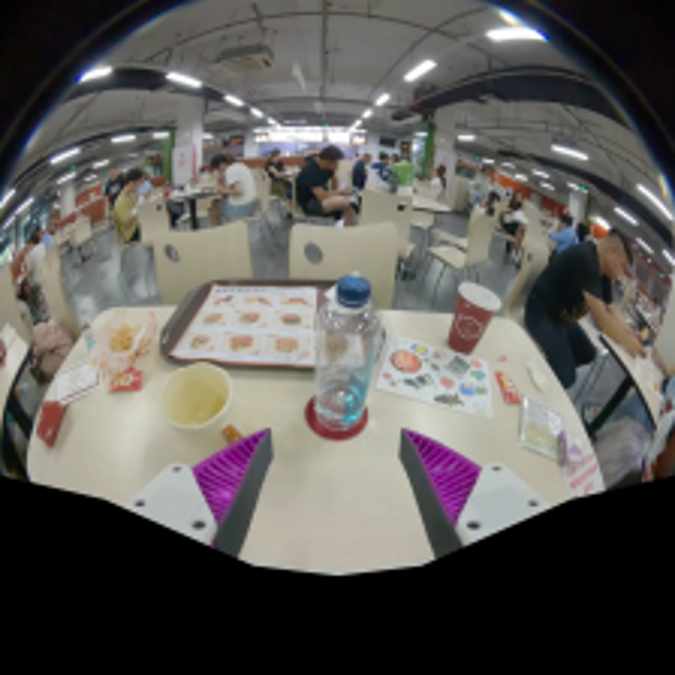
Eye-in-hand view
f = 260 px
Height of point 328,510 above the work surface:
0.0 centimetres
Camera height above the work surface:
32.0 centimetres
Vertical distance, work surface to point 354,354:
15.1 centimetres
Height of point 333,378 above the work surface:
11.5 centimetres
